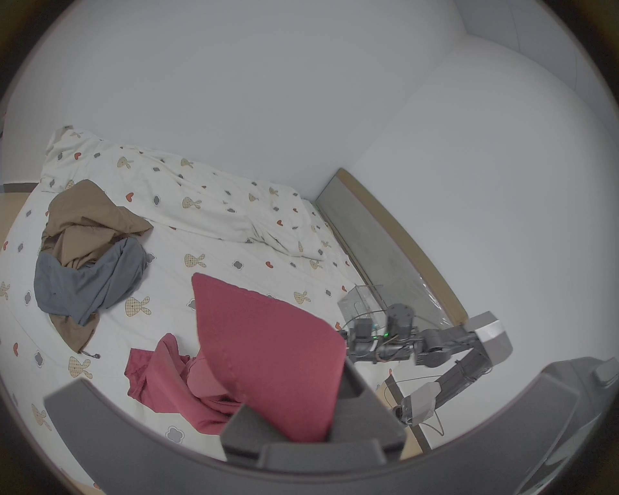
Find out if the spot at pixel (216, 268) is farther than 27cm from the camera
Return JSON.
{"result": true}
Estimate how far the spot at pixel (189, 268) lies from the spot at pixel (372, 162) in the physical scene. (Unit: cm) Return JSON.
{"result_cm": 151.3}
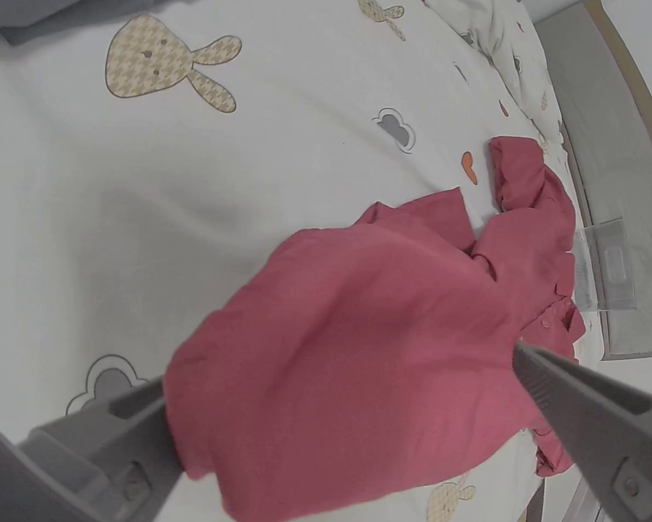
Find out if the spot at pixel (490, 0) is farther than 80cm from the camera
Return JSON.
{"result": false}
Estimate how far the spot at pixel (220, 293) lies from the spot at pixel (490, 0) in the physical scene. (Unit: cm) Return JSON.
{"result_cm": 60.8}
